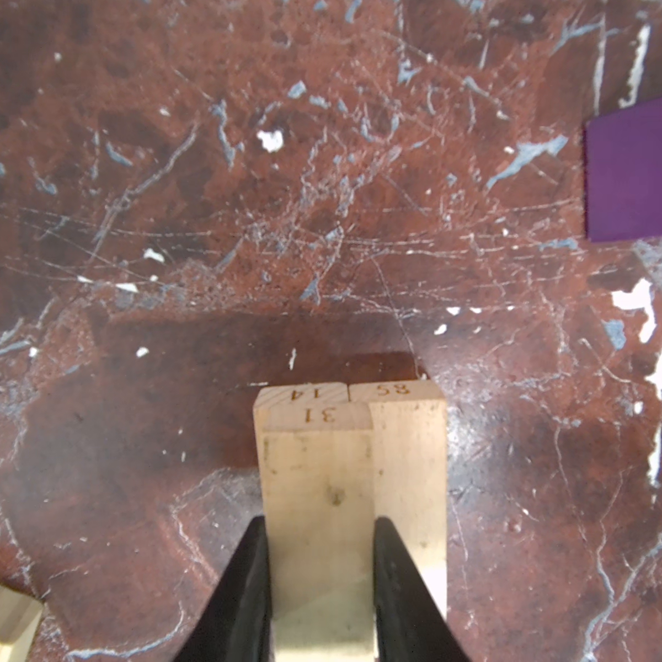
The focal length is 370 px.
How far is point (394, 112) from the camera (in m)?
0.094
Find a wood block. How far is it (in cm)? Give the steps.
Location: (408, 405)
Endpoints: (394, 381), (445, 614)
Size in the image = sqrt((445 - 394)**2 + (614 - 381)**2) = 239 px
Actual size ~ 6.5 cm
Depth = focal length * actual size / size in the image = 370 * 6.5 / 239 = 10.1 cm
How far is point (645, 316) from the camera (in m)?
0.105
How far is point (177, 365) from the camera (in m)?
0.107
